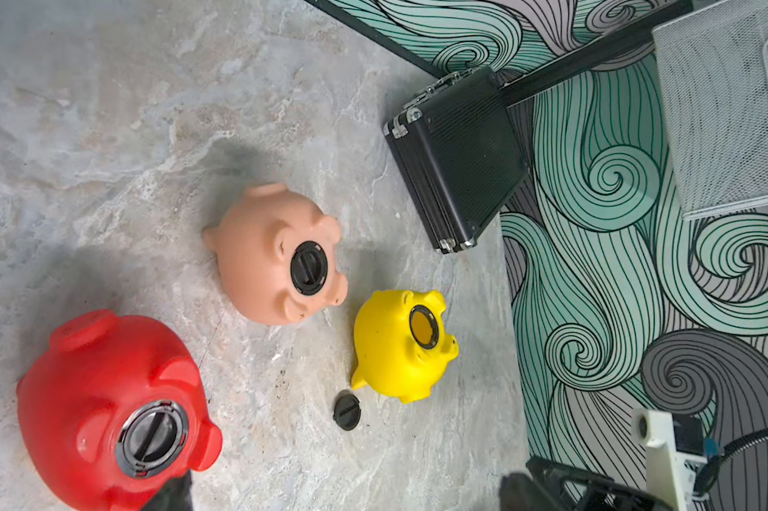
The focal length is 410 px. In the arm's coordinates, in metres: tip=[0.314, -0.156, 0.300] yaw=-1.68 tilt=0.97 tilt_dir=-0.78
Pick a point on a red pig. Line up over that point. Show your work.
Red pig: at (99, 389)
Where the gripper would land: (121, 415)
Gap right in the image ≈ -0.013 m
Gap up in the image ≈ 0.014 m
Image right, in the arm's axes = (cos(yaw), sin(yaw)) = (cos(-1.68), sin(-1.68)) = (-0.109, -0.994)
Image up, in the arm's axes = (-sin(yaw), cos(yaw)) = (0.994, -0.109)
Move = gap right × image right + gap up × image up = -0.013 × (-0.109, -0.994) + 0.014 × (0.994, -0.109) = (0.015, 0.011) m
Target = tip + move = (0.314, -0.156) + (0.015, 0.011) = (0.329, -0.145) m
Distance to move = √(0.015² + 0.011²) = 0.019 m
Lined up before moving (within 0.02 m)? 0.019 < 0.02, so yes
